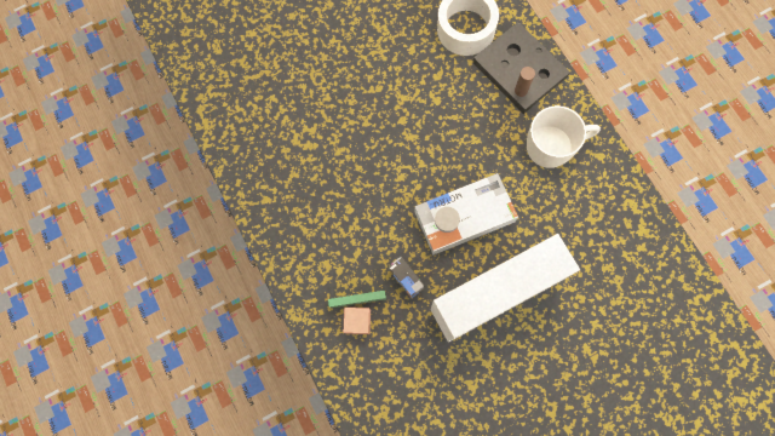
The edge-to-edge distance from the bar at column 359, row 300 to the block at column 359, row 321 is 0.007 m.
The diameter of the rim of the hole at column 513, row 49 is 0.024 m.
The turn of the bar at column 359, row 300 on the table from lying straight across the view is 9°.
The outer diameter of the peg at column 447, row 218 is 0.039 m.
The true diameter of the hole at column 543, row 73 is 0.019 m.
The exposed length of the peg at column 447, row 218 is 0.013 m.
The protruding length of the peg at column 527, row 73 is 0.063 m.
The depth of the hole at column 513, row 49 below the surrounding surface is 0.016 m.
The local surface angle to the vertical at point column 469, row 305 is 90°.
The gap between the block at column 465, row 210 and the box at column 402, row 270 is 0.045 m.
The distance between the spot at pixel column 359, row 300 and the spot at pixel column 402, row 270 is 0.084 m.
